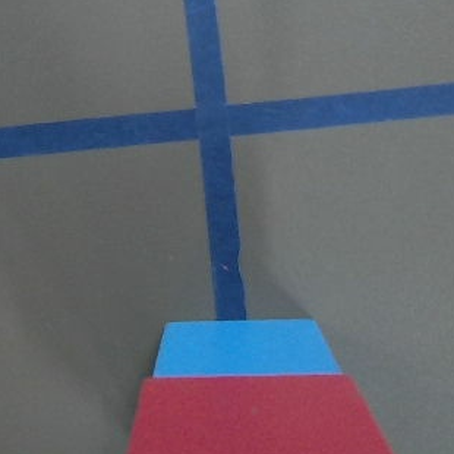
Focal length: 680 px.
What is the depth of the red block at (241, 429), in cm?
14.1
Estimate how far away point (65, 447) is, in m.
0.223
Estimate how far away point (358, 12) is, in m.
0.218
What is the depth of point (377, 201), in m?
0.220
